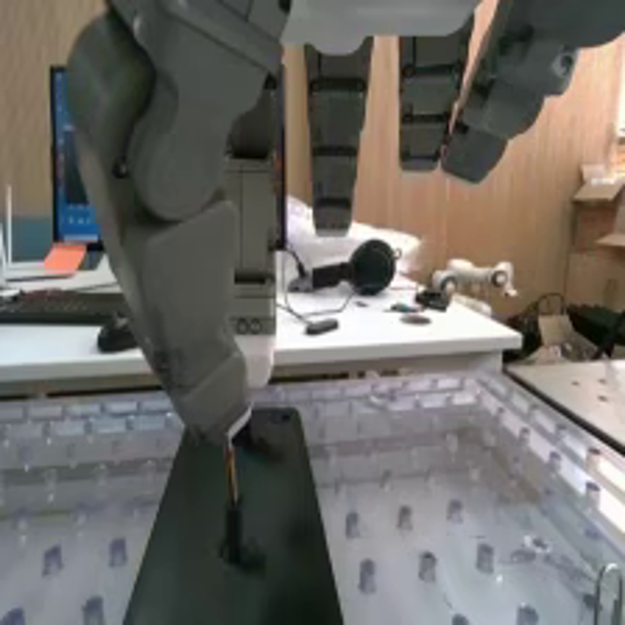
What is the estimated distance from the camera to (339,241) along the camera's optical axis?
39.39 inches

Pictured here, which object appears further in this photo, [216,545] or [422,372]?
[422,372]

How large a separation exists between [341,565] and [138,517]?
9.5 cm

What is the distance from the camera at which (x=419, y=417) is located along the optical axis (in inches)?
10.25

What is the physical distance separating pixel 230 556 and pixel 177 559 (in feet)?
0.065

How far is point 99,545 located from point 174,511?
0.108ft

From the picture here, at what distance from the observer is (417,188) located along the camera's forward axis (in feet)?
8.337

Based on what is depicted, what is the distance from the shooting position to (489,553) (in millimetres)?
157

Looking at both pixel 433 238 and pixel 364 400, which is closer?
pixel 364 400

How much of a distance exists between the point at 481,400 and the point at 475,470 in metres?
0.081

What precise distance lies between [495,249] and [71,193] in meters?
2.630

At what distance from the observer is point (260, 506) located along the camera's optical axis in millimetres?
165

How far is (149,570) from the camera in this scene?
0.136 metres

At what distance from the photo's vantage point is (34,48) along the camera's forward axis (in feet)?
7.331

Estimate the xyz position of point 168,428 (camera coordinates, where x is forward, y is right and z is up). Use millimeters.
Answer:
(242, -94, -56)

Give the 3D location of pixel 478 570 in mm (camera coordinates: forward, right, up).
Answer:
(150, 64, -77)

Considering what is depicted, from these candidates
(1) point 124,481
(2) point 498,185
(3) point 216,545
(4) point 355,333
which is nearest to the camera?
(3) point 216,545

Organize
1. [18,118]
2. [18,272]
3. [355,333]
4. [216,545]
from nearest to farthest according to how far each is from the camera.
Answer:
[216,545]
[355,333]
[18,272]
[18,118]

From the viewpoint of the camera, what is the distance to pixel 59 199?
0.883 meters

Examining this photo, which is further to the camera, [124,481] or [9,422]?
[9,422]

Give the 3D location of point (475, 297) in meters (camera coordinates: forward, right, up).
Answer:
(2.765, 1.153, 0.075)

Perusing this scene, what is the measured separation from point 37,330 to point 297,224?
0.567 metres

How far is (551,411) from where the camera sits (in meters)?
0.258
